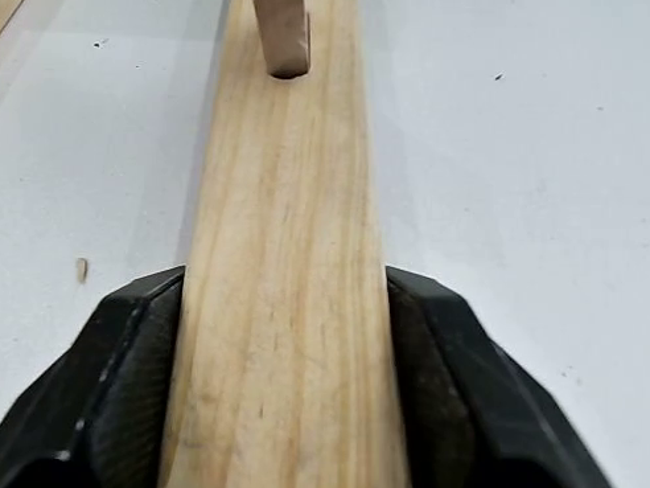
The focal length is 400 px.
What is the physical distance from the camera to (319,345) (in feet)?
0.251

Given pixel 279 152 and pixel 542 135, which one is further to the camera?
pixel 542 135

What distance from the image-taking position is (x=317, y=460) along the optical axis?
0.067 m

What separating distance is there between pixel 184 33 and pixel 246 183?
3.88 inches

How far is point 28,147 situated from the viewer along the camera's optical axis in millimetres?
126

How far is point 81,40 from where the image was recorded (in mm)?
154

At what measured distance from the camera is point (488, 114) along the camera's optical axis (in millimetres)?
139

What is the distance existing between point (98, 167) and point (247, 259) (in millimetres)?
72

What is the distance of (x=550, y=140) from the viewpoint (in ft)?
0.443

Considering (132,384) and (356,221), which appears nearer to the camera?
(132,384)

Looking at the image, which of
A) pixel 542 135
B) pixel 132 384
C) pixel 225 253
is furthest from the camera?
pixel 542 135

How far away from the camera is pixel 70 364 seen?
0.190 ft

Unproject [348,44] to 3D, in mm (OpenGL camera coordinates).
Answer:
(6, 58, -120)

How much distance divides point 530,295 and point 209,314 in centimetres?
8.2

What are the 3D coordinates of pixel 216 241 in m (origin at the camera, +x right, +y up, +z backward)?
(-0.025, 0.001, -0.089)

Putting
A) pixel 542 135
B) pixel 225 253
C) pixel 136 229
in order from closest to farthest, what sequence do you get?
pixel 225 253, pixel 136 229, pixel 542 135

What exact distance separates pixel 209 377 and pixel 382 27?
0.145 meters

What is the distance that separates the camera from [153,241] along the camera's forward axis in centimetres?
11.2

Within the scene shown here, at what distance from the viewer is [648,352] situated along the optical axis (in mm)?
103

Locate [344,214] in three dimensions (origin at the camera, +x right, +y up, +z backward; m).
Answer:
(0.004, 0.006, -0.091)

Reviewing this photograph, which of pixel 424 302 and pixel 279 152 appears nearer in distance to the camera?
pixel 424 302

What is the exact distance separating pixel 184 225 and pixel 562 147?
119 millimetres
